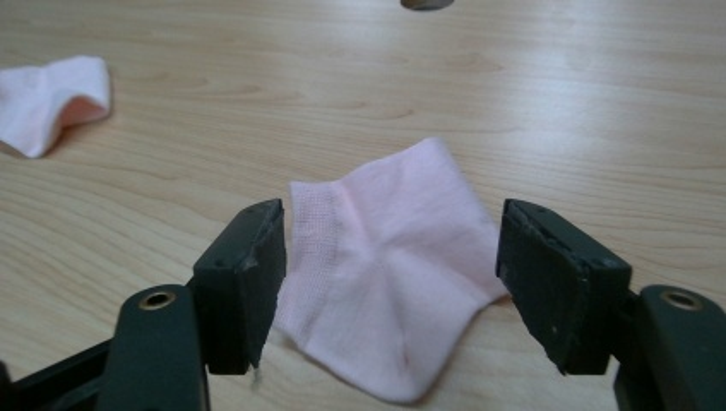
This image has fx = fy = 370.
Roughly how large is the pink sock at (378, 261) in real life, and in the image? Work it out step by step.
Actual size ≈ 11.8 cm
Endpoints: (307, 352), (456, 164)
Apparent size = sqrt((456 - 307)^2 + (352 - 164)^2) = 240 px
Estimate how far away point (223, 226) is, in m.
0.195
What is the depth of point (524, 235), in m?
0.086
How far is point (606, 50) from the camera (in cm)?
25.8
